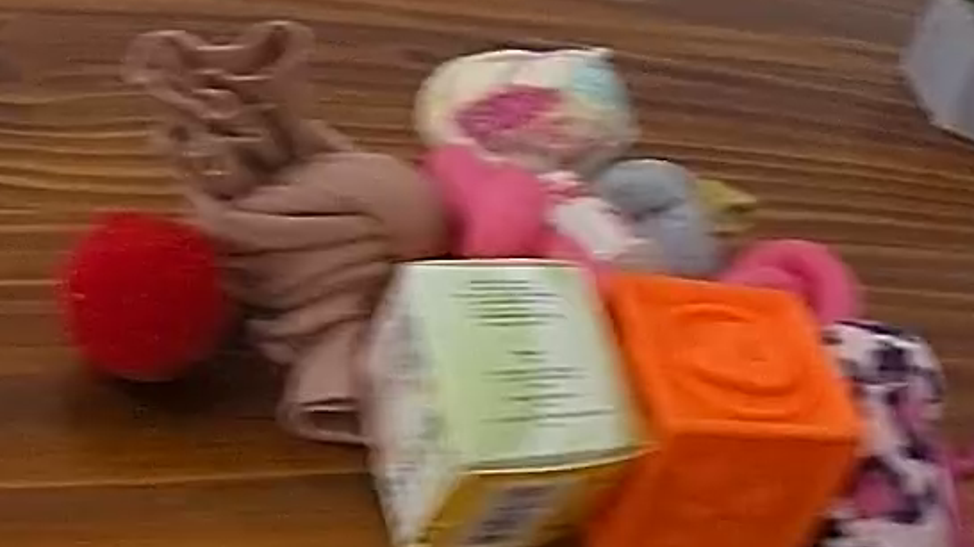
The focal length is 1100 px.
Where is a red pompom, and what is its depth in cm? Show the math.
Pixel: (136, 291)
Edge pixels: (118, 212), (164, 381)
Size in the image = √((164 − 118)² + (381 − 212)²) = 175 px
Real size ≈ 4.1 cm
Distance = focal length × real size ÷ size in the image = 1100 × 4.1 ÷ 175 = 25.8 cm
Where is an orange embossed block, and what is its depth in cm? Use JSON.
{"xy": [741, 396], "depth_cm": 24.1}
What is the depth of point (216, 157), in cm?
25.5
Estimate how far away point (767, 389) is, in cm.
24.4
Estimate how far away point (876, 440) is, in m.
0.252
